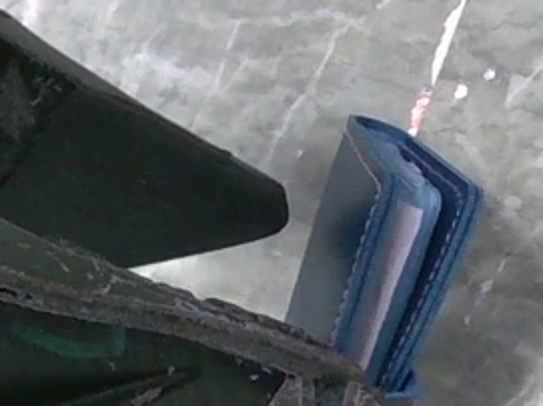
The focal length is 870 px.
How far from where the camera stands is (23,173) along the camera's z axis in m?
0.198

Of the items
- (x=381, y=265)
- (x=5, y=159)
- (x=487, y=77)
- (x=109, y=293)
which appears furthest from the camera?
(x=487, y=77)

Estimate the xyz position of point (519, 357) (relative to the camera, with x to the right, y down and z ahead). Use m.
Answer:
(0.063, 0.039, 0.214)

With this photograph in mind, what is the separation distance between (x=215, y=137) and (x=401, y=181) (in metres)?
0.111

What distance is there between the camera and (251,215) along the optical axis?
0.708 ft

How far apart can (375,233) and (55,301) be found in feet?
0.236

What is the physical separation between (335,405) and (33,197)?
9.5 cm

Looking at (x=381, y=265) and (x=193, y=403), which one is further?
(x=381, y=265)

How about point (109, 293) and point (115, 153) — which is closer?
point (109, 293)

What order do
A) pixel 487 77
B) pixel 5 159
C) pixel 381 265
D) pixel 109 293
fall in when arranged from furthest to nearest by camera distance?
pixel 487 77 → pixel 5 159 → pixel 381 265 → pixel 109 293

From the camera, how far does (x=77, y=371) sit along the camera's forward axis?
0.443 feet

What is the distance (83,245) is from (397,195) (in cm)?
8.0

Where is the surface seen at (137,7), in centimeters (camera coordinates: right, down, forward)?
(-4.1, -6.1, 28.9)

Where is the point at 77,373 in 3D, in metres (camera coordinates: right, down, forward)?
(-0.029, 0.026, 0.135)

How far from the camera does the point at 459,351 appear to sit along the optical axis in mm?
224

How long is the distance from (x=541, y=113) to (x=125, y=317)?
4.99 inches

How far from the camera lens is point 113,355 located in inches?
5.32

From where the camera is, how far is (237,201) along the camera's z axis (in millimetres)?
213

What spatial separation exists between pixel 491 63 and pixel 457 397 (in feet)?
0.286

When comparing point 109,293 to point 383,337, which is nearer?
point 109,293

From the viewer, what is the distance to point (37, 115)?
0.193 m

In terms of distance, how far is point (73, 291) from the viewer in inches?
4.79

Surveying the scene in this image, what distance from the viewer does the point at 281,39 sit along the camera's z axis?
0.839 ft
